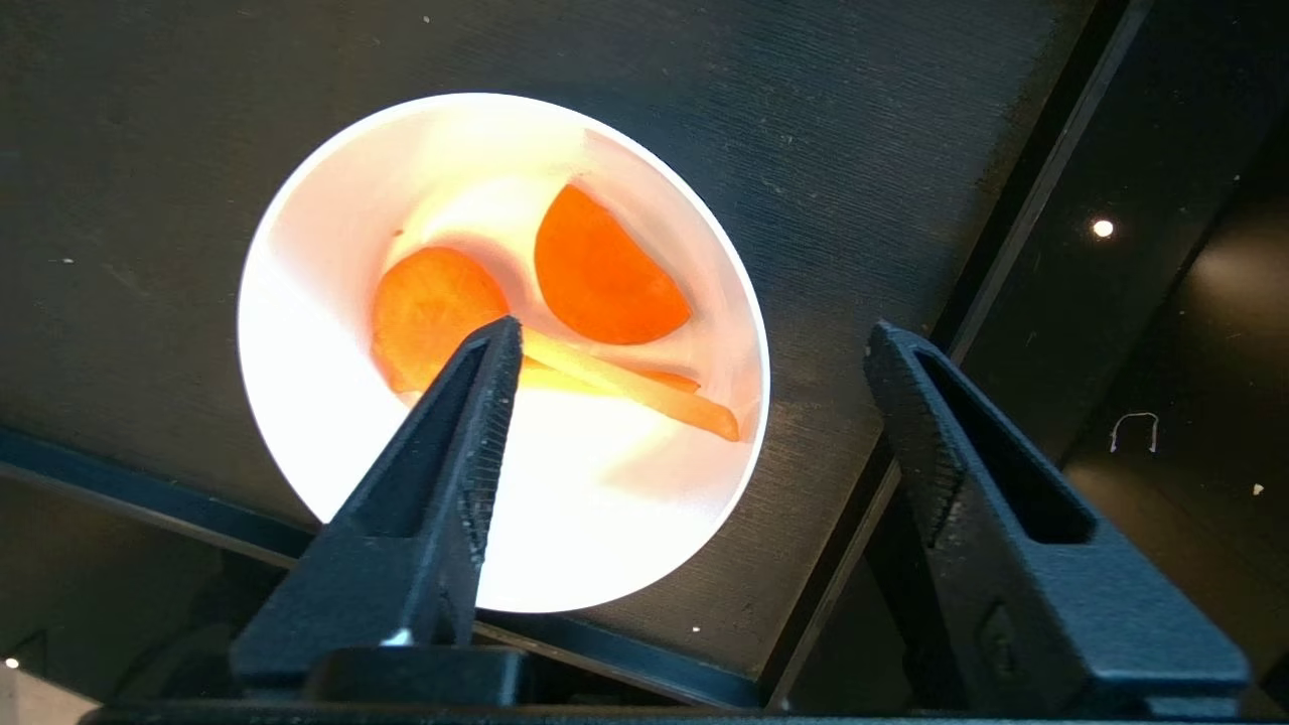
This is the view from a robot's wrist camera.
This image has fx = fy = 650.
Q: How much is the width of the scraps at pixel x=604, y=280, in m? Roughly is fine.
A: 0.03 m, roughly.
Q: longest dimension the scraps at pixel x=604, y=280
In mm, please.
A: close to 44 mm
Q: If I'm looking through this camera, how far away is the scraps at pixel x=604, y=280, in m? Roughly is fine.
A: About 0.18 m from the camera.
